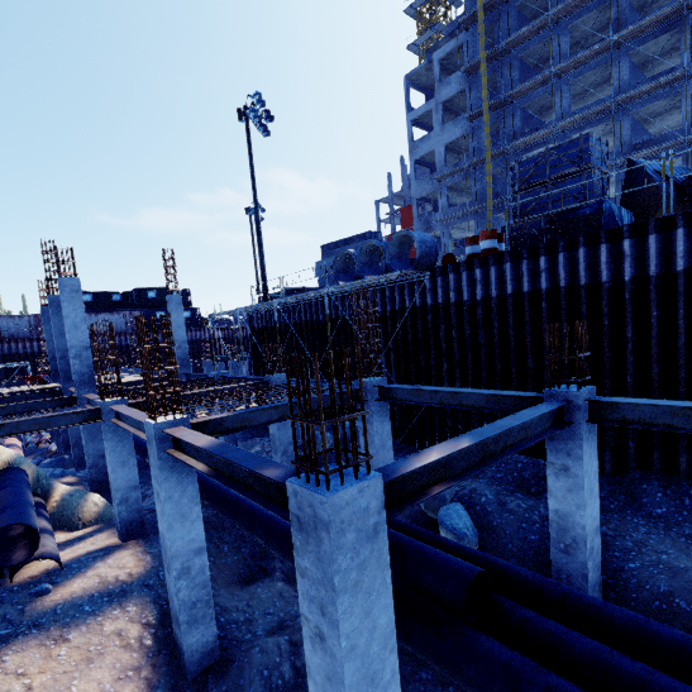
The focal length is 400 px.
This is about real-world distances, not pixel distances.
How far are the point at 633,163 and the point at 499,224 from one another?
29.5 meters

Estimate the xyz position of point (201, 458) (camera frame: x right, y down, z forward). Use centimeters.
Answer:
(-214, 170, 608)

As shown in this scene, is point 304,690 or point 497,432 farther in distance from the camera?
point 304,690

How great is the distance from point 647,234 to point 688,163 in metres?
25.2

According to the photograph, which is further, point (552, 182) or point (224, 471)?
point (552, 182)

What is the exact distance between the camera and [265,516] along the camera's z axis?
9267 millimetres

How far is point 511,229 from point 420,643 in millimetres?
11187

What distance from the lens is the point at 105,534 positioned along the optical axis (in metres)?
12.1

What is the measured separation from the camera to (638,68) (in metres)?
31.2

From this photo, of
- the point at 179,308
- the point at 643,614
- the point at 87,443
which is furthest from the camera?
the point at 179,308

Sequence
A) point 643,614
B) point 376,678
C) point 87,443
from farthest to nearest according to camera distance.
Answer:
point 87,443 > point 643,614 > point 376,678

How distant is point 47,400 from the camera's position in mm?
14509

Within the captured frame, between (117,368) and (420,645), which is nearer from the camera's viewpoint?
(420,645)

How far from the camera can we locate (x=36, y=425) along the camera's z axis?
10.3 metres

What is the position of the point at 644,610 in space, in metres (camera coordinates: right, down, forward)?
(5.07, 4.48, 6.35)

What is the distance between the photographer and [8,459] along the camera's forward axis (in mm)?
14623

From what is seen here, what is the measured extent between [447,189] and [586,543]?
4027 centimetres

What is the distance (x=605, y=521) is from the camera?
8.56m

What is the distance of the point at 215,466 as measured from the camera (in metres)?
5.66

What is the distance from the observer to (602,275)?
9749 mm

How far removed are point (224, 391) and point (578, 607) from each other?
10.6m

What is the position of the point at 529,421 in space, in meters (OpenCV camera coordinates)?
(2.68, 1.11, 5.70)

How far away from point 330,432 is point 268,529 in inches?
367
